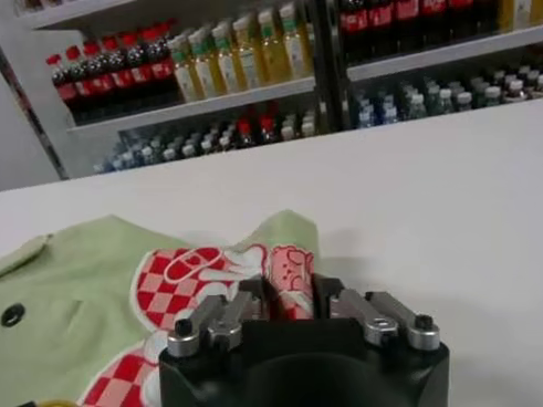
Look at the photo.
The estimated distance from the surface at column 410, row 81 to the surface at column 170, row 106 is 2.7 feet.
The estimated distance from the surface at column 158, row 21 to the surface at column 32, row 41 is 1.9 feet.
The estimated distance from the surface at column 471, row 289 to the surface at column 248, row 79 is 3.5 feet.
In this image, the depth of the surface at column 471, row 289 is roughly 0.7 feet.
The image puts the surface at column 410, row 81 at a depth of 4.2 feet.
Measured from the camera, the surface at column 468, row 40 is 3.3 feet away.
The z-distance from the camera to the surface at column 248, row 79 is 3.8 feet.
